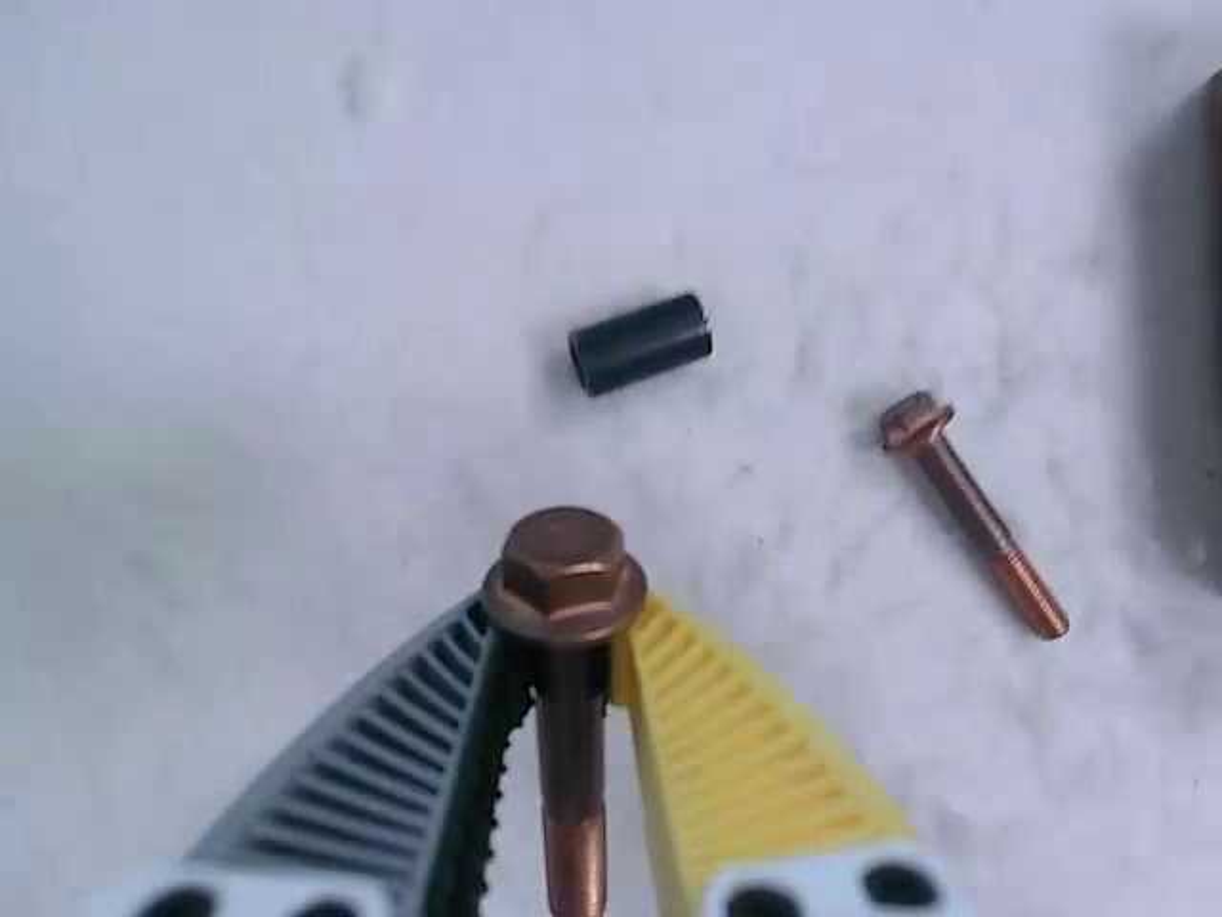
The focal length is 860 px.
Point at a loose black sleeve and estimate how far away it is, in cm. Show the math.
Location: (640, 344)
Endpoints: (575, 366), (707, 321)
Size in the image = sqrt((707 - 575)**2 + (366 - 321)**2) = 139 px
Physical size ~ 3.5 cm
Distance from the camera = focal length * physical size / size in the image = 860 * 3.5 / 139 = 21.7 cm
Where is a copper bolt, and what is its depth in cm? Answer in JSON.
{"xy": [564, 575], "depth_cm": 10.8}
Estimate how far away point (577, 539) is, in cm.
11.2
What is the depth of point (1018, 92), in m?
0.246
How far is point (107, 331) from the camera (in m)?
0.225
